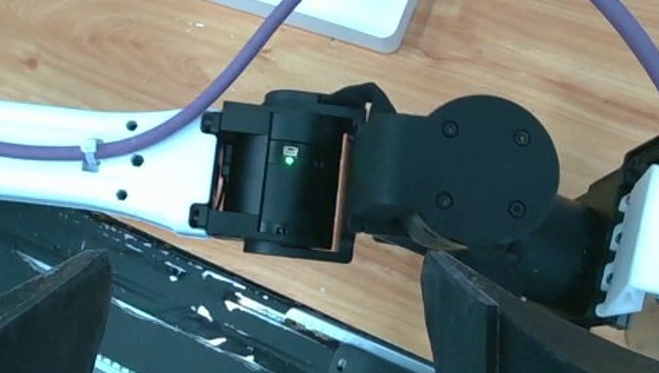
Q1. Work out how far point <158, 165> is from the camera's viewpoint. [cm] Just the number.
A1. 28.0

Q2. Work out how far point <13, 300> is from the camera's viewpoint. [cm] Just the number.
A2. 10.2

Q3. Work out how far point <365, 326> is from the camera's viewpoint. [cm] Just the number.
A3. 51.8

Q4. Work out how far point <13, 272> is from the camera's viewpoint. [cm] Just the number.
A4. 58.4

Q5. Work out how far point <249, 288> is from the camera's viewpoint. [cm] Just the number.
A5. 54.3

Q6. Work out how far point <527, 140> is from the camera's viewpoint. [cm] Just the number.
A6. 22.9

